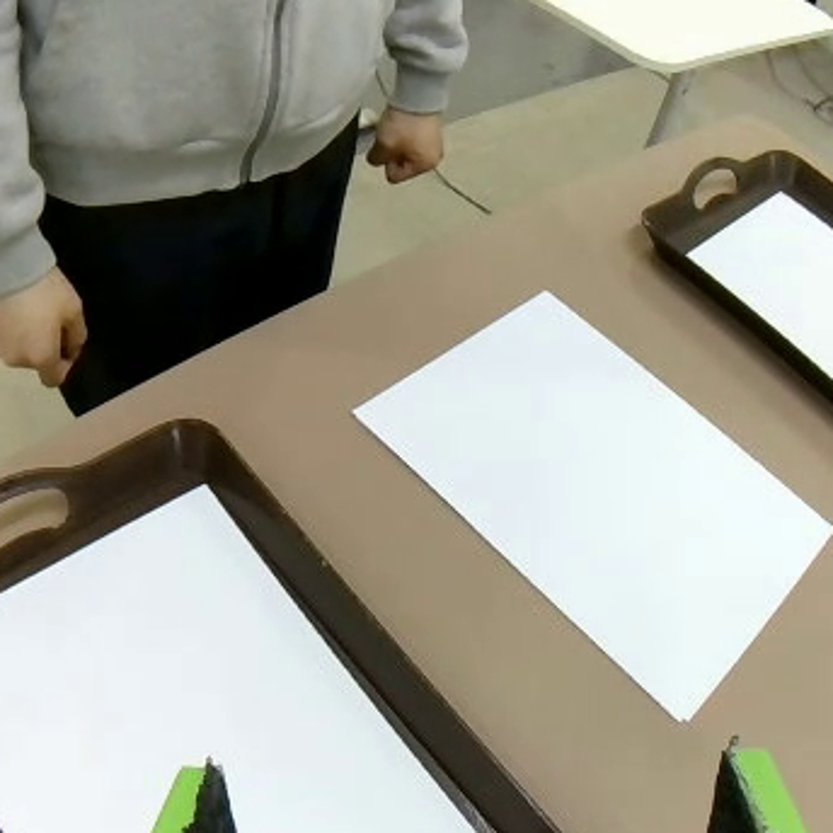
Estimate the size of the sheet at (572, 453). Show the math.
Real size ~ 29.5 cm
Opposite edges: (460, 347), (759, 629)
Size in the image = sqrt((759 - 460)**2 + (629 - 347)**2) = 411 px
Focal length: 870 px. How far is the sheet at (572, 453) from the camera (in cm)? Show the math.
Depth = focal length * real size / size in the image = 870 * 29.5 / 411 = 62.4 cm
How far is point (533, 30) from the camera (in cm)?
275.5
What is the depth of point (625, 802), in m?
0.479
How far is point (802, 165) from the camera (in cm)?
84.9
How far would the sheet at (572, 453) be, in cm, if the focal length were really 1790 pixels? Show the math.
Depth = focal length * real size / size in the image = 1790 * 29.5 / 411 = 128.5 cm
